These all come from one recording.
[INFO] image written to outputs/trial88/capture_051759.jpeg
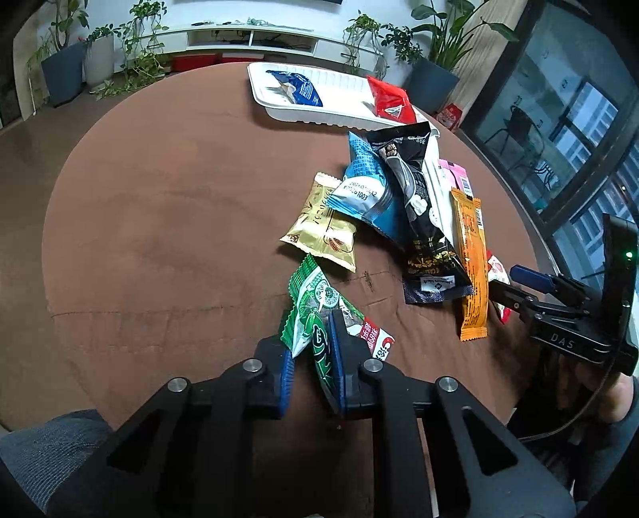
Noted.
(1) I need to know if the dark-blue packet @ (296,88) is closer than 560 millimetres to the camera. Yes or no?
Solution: yes
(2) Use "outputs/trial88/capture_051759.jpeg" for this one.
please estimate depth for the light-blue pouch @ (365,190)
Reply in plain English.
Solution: 185 millimetres or so.
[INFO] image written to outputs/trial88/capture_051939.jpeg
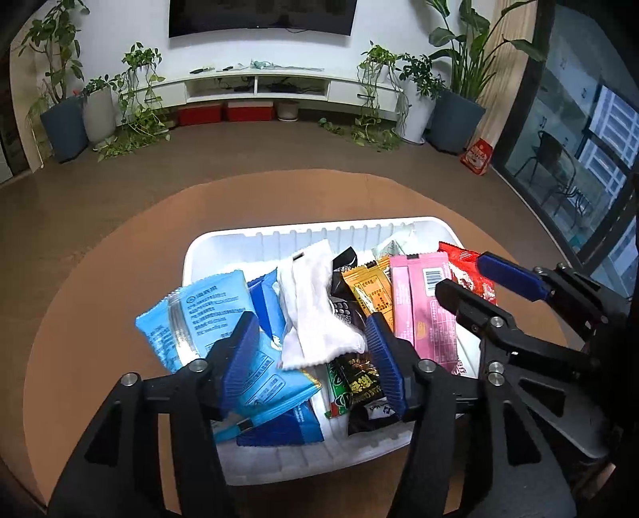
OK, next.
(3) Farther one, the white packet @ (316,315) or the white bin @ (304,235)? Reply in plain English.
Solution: The white bin is more distant.
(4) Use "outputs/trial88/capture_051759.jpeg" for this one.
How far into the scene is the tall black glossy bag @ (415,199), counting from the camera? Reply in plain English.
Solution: Somewhere near 173 millimetres.
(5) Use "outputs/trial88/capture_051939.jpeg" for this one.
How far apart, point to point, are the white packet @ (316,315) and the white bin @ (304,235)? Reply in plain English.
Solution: I get 97 millimetres.
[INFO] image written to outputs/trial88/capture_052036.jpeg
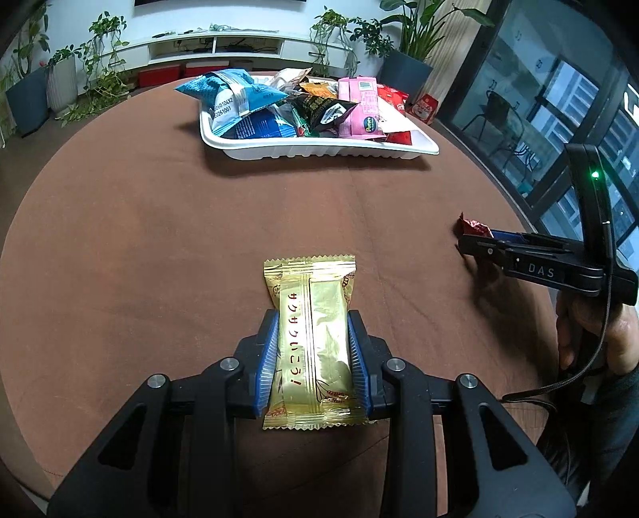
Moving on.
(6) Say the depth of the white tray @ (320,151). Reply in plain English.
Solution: The white tray @ (320,151) sits about 208 millimetres away.
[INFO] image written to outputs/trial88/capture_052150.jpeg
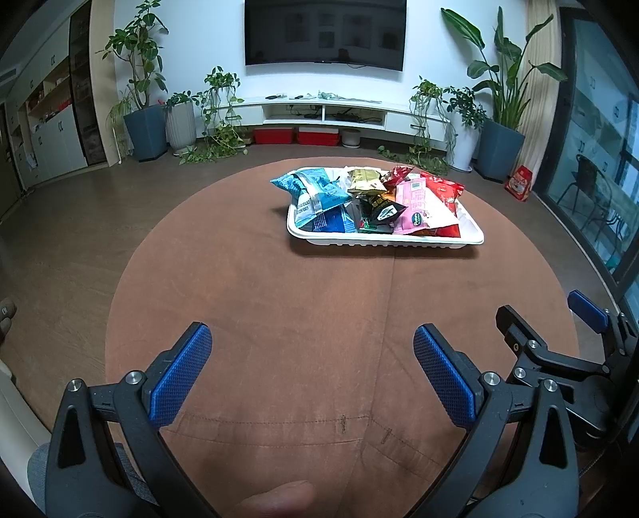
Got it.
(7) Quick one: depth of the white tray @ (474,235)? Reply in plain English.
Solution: It's 286 millimetres away.
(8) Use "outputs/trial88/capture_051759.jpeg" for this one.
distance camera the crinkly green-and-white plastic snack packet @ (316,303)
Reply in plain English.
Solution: That's 124 millimetres.
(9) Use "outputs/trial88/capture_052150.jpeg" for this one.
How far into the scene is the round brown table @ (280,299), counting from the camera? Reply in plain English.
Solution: Somewhere near 243 millimetres.
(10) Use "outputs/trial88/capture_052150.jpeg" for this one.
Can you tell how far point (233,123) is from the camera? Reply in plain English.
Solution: That's 1869 millimetres.
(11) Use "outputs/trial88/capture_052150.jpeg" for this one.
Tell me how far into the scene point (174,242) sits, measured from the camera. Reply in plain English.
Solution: Close to 303 millimetres.
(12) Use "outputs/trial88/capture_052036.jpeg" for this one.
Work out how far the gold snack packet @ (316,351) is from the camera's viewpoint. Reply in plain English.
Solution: Somewhere near 98 millimetres.
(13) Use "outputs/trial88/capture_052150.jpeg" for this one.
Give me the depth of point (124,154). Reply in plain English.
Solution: 2140 millimetres or so.
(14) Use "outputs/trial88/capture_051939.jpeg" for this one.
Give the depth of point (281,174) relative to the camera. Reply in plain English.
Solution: 317 millimetres.
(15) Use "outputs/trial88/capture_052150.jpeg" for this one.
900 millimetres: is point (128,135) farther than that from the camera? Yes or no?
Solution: yes
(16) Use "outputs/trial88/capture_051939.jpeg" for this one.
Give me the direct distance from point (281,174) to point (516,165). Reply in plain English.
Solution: The distance is about 3043 millimetres.
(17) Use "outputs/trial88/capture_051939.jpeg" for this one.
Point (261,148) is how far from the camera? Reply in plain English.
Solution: Depth: 1428 millimetres.
